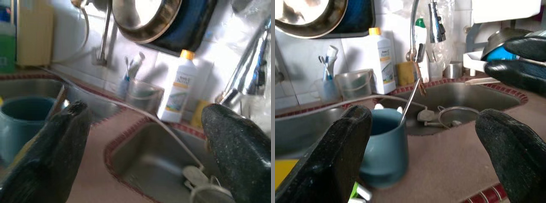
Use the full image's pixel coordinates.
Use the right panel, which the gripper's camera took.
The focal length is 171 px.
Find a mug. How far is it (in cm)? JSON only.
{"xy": [384, 146], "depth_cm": 20.6}
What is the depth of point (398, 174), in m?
0.238
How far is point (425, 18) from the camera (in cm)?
64.5
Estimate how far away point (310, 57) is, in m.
0.573
